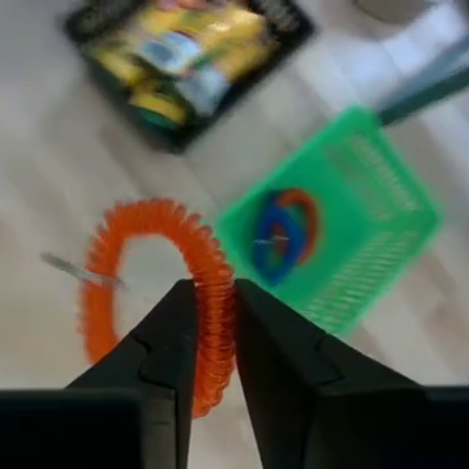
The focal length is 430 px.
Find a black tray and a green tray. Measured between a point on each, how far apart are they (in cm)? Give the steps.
Black tray: at (282, 21), depth ~ 32.3 cm
Green tray: at (381, 214), depth ~ 35.1 cm
Difference in the image plane ~ 17.0 cm
Depth difference = 35.1 - 32.3 = 2.8 cm
Distance = sqrt(difference in the image plane**2 + depth difference**2) = sqrt(17.0**2 + 2.8**2) = 17.2 cm
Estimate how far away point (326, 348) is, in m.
0.069
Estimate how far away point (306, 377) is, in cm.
6.1
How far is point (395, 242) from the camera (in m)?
0.327
